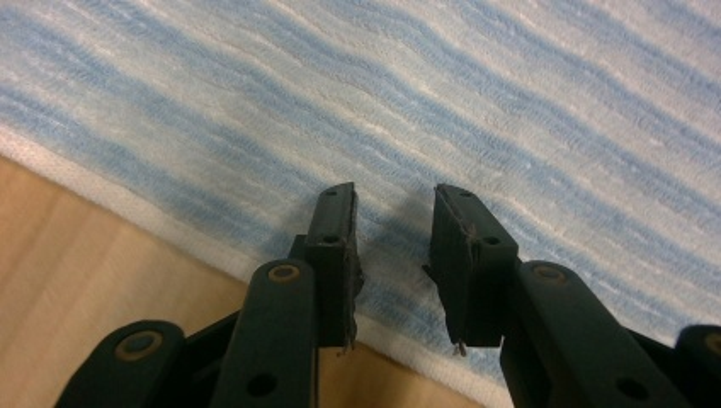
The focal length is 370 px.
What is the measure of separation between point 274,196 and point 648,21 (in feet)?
0.48

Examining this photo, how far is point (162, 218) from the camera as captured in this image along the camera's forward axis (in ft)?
0.37

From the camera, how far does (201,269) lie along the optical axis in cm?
11.1

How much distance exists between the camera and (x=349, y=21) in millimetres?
122

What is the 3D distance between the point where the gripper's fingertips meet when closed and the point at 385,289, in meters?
0.02

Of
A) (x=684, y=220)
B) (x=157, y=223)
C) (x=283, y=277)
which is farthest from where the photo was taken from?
(x=684, y=220)

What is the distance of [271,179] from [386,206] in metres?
0.04

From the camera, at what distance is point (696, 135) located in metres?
0.13

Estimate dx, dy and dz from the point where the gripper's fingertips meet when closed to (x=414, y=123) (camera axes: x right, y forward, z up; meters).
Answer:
(0.008, 0.011, 0.035)

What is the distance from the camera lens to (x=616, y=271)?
128mm

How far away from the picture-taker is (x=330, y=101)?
0.12 meters

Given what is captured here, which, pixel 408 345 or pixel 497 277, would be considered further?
pixel 408 345

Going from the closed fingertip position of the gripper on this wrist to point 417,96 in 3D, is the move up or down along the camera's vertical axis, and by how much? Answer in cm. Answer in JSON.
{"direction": "up", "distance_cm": 4.4}

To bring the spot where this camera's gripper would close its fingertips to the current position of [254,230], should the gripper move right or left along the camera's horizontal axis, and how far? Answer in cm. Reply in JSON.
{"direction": "left", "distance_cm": 4.3}

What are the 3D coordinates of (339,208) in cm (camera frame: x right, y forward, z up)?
(-0.5, 8.8, -0.1)

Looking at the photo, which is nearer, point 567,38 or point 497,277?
point 497,277

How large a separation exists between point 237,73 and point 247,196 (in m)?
0.04

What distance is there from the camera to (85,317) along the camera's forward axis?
4.17 inches

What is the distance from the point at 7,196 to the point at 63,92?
35 mm

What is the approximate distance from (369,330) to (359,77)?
0.272 feet

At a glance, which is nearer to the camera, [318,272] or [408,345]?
[318,272]

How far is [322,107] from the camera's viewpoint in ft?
0.40

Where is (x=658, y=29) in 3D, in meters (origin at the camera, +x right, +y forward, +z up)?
(0.109, 0.134, 0.064)

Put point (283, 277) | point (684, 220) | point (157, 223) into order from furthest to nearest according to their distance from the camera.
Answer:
1. point (684, 220)
2. point (157, 223)
3. point (283, 277)

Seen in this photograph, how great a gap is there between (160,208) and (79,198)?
0.02m

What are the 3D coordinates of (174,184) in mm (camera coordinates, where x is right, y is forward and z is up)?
(-58, 114, 6)

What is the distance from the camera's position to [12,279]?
0.344 feet
